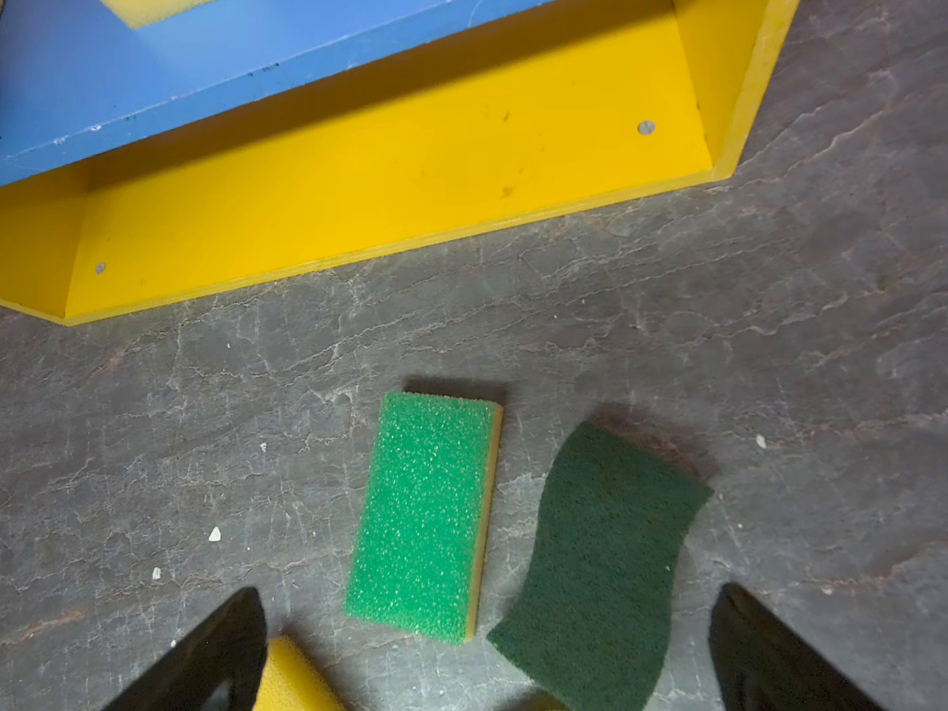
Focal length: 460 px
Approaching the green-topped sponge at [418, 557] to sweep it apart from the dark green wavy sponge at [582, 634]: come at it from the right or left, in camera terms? right
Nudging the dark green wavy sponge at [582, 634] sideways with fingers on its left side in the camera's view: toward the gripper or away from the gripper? away from the gripper
